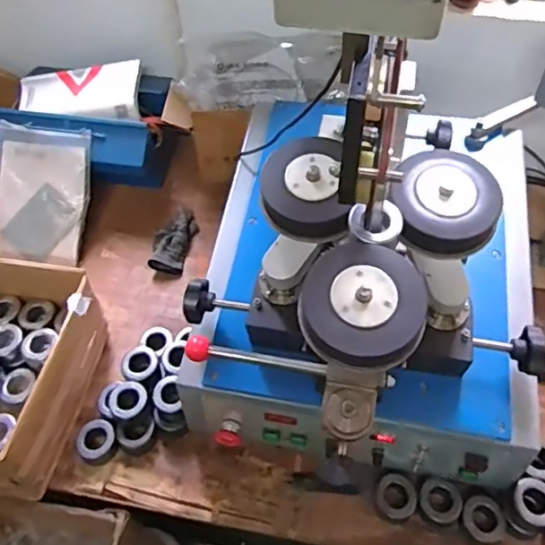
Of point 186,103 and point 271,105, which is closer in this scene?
point 271,105

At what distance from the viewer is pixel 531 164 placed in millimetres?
1245

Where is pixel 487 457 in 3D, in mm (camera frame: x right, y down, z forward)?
(290, 246, 790)

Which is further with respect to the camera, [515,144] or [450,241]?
[515,144]

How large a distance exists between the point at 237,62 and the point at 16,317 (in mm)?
635

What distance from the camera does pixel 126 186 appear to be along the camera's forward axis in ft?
3.968

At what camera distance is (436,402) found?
800 millimetres

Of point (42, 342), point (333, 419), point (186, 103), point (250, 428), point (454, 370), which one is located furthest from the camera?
point (186, 103)

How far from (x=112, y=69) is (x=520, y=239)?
88.7 cm

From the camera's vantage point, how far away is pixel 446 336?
30.01 inches

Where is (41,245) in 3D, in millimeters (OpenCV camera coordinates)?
(-469, -60, 1158)

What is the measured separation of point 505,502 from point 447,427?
0.194m

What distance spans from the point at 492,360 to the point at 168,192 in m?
0.766

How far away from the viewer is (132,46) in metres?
1.263

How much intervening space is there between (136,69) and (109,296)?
0.479 meters

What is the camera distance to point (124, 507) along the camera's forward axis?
2.999 feet

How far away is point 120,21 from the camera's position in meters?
1.217

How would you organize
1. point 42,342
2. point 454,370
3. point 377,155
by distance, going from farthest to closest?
1. point 42,342
2. point 454,370
3. point 377,155

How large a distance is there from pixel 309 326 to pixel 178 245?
0.599 meters

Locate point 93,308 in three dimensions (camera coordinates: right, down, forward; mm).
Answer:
(-299, 57, 965)

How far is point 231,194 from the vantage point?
0.964 m

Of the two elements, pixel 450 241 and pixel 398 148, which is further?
pixel 398 148

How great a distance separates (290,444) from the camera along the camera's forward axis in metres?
0.887
